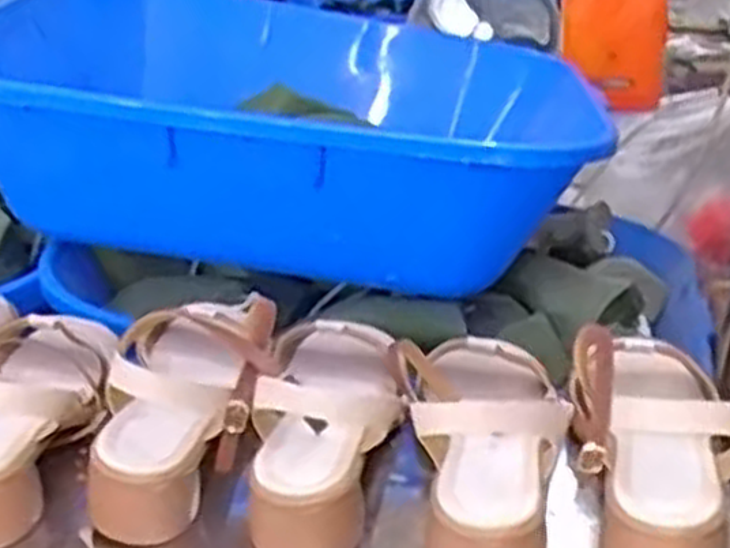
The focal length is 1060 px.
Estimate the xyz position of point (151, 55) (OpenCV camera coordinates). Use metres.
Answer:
(-0.234, -0.241, 1.148)

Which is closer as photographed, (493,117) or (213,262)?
(213,262)

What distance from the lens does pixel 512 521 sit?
0.572 meters

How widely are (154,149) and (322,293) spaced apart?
24.6 centimetres

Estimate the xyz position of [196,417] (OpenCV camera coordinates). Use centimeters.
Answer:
(-10.4, 8.8, 64.6)

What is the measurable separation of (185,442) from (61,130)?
378mm

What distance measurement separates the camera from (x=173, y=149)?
842 millimetres

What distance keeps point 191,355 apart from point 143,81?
0.434 metres

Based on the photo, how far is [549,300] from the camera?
0.955 m

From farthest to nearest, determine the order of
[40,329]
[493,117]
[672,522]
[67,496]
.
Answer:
[493,117]
[40,329]
[67,496]
[672,522]

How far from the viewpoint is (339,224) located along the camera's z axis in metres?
0.888

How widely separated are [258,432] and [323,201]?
275mm

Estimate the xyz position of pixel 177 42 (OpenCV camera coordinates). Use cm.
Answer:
(-21.0, -25.9, 117.0)

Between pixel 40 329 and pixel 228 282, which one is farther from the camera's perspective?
pixel 228 282

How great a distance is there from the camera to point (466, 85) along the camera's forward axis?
1.186 metres

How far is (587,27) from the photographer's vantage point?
1.532 metres

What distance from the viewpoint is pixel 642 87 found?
1548 mm

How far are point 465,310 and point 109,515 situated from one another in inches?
17.30

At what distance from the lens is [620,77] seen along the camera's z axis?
5.016 ft

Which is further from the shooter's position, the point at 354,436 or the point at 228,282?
the point at 228,282

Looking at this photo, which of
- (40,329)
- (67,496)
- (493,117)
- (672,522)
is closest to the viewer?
(672,522)

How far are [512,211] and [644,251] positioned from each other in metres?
0.326

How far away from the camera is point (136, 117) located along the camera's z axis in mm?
817
